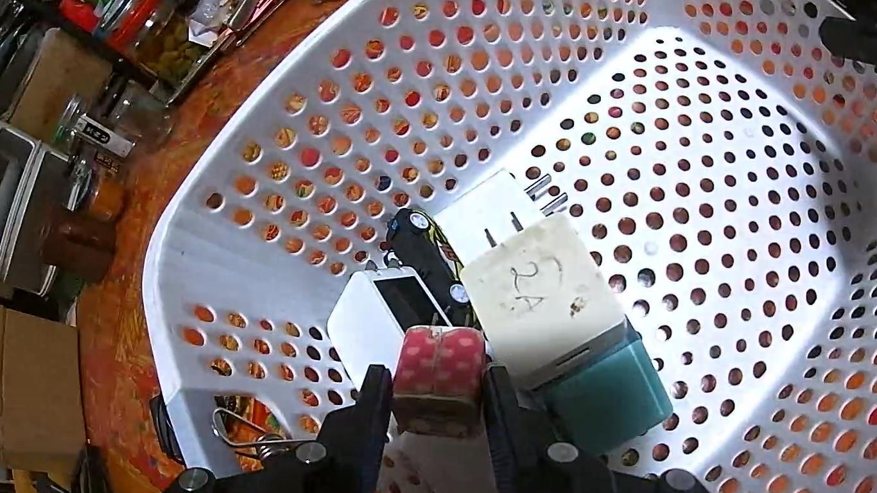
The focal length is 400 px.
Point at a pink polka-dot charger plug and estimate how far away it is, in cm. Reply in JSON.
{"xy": [441, 379], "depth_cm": 11.6}
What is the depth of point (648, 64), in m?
0.207
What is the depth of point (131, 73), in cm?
40.9
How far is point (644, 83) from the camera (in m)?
0.207
